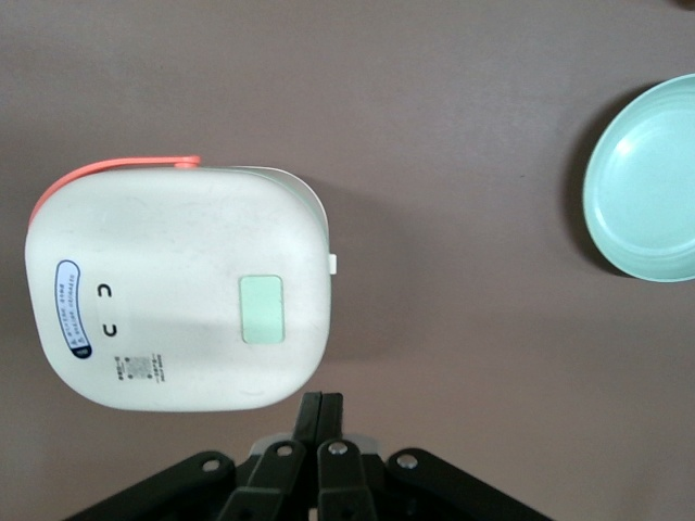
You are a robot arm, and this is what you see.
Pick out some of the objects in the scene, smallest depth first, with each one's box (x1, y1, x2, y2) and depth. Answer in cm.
white plastic container: [25, 157, 336, 411]; 24.4 cm
light turquoise bowl: [583, 74, 695, 282]; 41.4 cm

